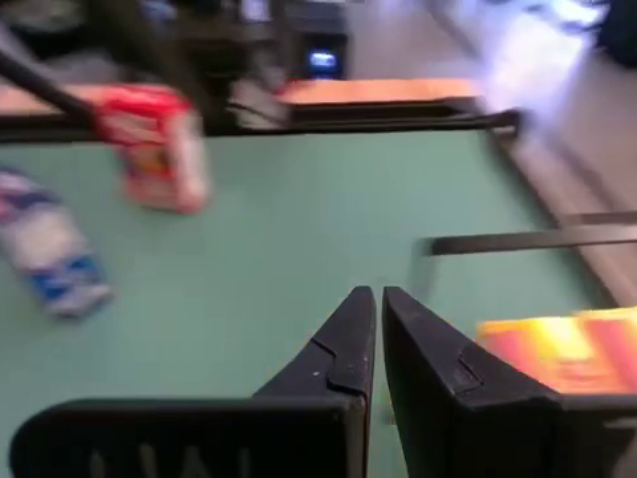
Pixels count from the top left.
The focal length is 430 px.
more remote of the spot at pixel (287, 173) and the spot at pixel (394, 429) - the spot at pixel (287, 173)
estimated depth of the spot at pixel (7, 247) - 32 centimetres
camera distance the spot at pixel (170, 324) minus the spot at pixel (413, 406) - 30 centimetres
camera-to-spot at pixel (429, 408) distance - 7 centimetres
